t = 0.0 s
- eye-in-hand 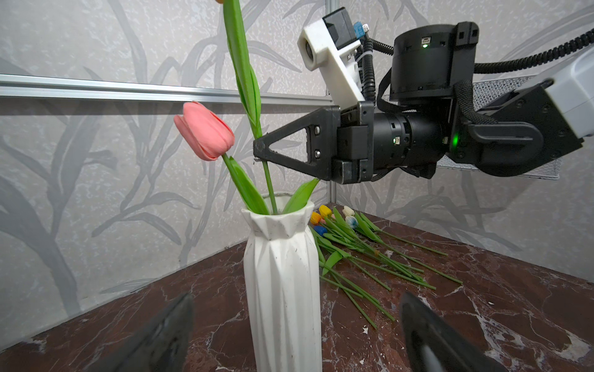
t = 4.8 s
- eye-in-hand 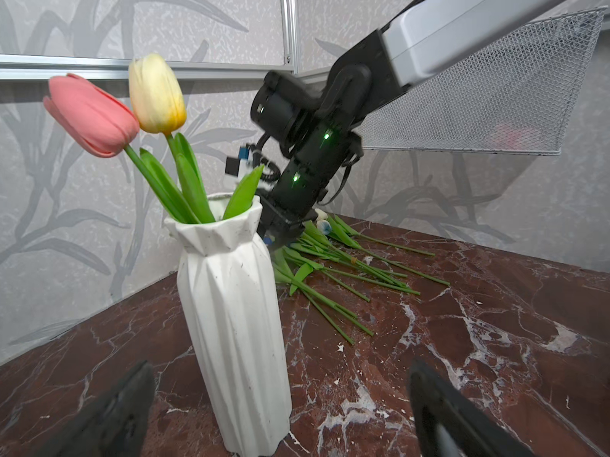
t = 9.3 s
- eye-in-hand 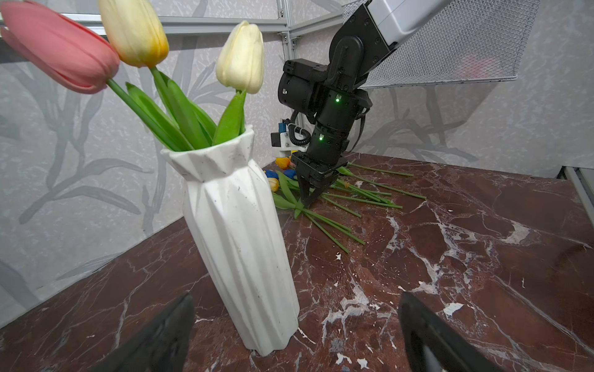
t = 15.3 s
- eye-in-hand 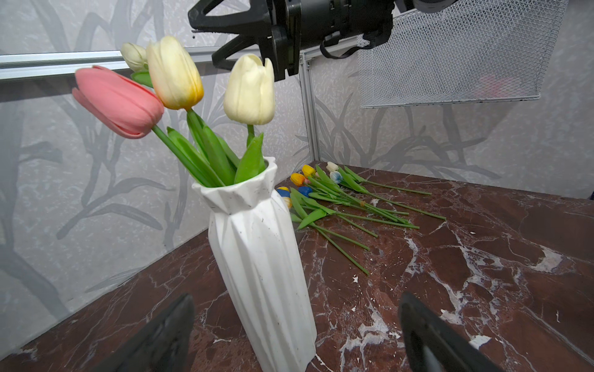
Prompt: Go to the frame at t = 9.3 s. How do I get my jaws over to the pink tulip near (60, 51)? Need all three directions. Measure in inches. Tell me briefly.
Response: Shift 4.8 inches to the left, 3.8 inches up and 2.6 inches forward.

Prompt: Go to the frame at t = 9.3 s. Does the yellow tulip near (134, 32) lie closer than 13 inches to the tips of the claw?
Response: Yep.

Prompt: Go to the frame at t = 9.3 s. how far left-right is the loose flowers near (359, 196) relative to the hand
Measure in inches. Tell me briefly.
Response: 6.1 inches to the right to line up with the loose flowers near (359, 196).

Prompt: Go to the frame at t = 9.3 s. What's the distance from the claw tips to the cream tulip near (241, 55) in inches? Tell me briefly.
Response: It's 5.6 inches.

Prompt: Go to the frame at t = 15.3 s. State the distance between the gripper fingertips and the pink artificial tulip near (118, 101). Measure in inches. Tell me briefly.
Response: 5.8 inches in a straight line.

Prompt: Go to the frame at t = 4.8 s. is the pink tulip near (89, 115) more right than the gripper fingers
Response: Nope.

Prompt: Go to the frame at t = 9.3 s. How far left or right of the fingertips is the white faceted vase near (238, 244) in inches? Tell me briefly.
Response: Something like 1.8 inches to the left.

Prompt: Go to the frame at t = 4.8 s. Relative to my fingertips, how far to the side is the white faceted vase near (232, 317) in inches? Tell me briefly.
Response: Roughly 1.3 inches to the left.

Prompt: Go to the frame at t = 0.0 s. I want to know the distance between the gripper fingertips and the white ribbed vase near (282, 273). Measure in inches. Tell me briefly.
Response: 3.9 inches, roughly.

